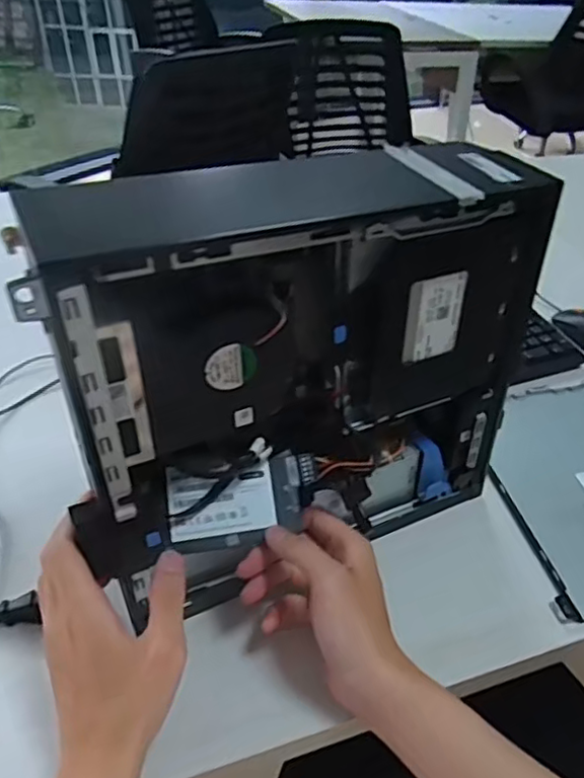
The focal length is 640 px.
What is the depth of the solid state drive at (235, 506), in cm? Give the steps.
Endpoints: (169, 513), (297, 492)
Physical size ≈ 9.1 cm
Size in the image = √((297 − 169)² + (513 − 492)²) = 130 px
Depth = focal length × physical size / size in the image = 640 × 9.1 / 130 = 44.8 cm
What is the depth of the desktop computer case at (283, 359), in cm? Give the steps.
Endpoints: (6, 293), (535, 293)
Physical size ≈ 36.1 cm
Size in the image = 535 − 6 = 529 px
Depth = focal length × physical size / size in the image = 640 × 36.1 / 529 = 43.7 cm
